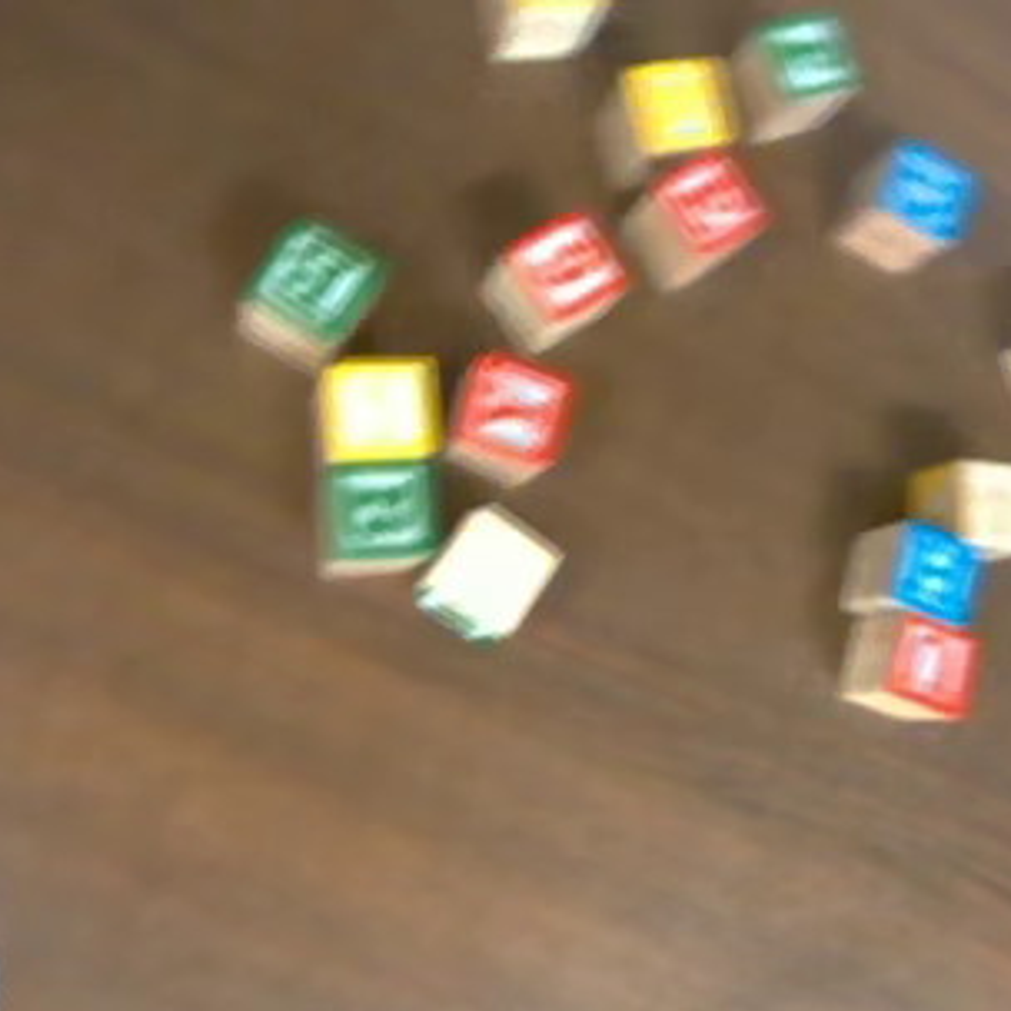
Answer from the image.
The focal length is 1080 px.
Ignore everything else; how wide is the yellow cube located at [374, 387]? Roughly is fine. Tell me briefly.

Something like 35mm.

How wide is the red cube located at [513, 397] where the fingers would close on it? Roughly is fine. Tell me briefly.

Roughly 35mm.

how far apart the yellow cube located at [374, 387] and the red cube located at [513, 397]
Roughly is fine. Tell me briefly.

Straight line: 44mm.

